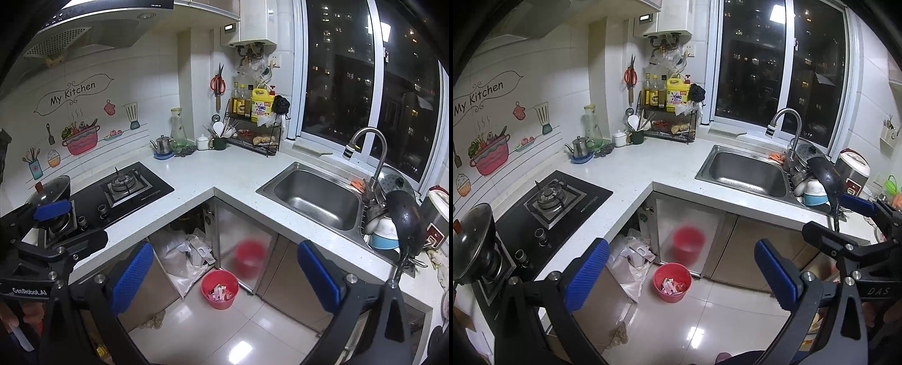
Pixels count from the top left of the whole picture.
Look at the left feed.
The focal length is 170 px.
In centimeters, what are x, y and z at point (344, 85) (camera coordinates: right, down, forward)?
(63.1, -57.1, 61.5)

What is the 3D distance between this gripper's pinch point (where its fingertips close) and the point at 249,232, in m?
0.584

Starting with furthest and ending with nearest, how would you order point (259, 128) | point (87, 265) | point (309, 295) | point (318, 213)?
point (259, 128), point (318, 213), point (309, 295), point (87, 265)

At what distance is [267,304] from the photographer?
0.924m

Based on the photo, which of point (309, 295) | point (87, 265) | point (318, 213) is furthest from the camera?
point (318, 213)

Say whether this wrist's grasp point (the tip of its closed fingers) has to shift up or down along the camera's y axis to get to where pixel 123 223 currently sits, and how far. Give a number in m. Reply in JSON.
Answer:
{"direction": "down", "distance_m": 0.071}

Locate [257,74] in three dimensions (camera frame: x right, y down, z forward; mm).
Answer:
(173, -665, 783)

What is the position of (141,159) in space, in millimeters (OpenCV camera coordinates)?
(-510, -198, 916)

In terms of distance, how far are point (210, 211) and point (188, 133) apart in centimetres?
54.2

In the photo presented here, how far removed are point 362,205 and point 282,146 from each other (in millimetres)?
589

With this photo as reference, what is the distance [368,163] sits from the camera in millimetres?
717

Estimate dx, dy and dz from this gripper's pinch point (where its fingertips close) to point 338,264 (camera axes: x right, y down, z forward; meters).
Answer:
(0.347, 0.187, 0.285)

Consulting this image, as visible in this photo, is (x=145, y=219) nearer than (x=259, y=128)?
Yes

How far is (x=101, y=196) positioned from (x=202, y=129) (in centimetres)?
70.6

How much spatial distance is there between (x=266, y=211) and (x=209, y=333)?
2.786 feet

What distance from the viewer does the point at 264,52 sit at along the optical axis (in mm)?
708

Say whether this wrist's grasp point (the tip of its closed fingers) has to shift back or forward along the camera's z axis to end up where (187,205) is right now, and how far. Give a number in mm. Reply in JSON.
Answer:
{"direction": "forward", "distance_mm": 503}

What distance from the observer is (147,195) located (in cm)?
63.3

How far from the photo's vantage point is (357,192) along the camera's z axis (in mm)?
671

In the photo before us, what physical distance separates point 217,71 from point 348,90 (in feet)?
2.517

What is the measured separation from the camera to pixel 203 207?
86.1cm

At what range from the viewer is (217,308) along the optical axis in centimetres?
89.2

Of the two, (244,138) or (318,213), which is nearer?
(318,213)

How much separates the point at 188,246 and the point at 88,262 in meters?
0.565

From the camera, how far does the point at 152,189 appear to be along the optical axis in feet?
2.188

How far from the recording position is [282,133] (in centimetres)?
95.6

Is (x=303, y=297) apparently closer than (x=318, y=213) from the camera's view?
Yes
